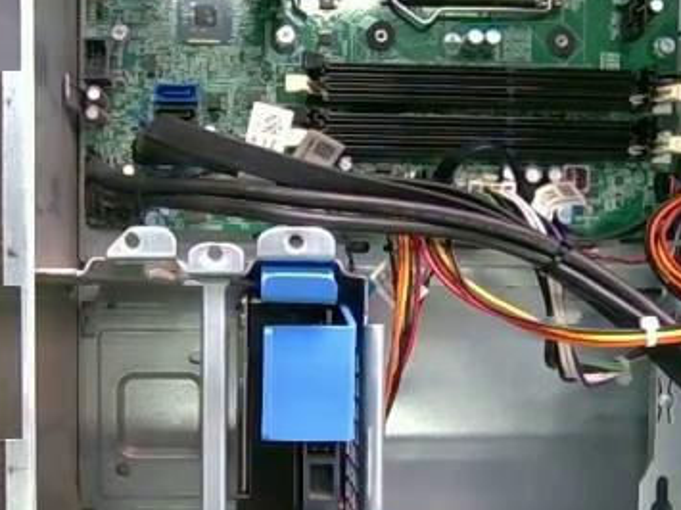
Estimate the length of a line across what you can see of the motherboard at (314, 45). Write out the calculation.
True span ~ 24.0 cm
Edge pixels: (85, 45), (676, 45)
Span in the image = 676 - 85 = 591 px
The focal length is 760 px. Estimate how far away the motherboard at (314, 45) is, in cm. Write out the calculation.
Depth = focal length * true span / span in the image = 760 * 24.0 / 591 = 30.9 cm
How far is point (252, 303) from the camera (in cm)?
17.4
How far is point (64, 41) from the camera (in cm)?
28.4
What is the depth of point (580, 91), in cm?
30.5
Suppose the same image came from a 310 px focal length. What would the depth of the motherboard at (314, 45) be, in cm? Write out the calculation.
Depth = focal length * true span / span in the image = 310 * 24.0 / 591 = 12.6 cm
